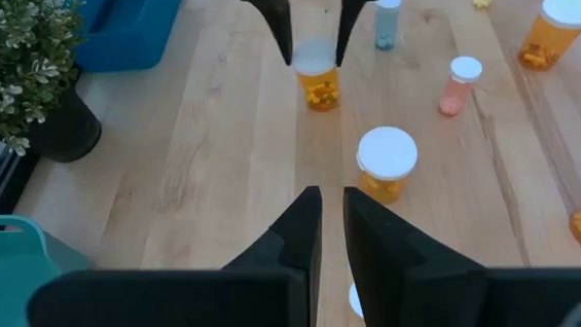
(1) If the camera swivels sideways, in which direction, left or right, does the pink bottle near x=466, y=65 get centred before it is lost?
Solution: right
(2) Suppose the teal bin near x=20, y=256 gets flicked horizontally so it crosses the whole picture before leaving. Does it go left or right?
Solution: right
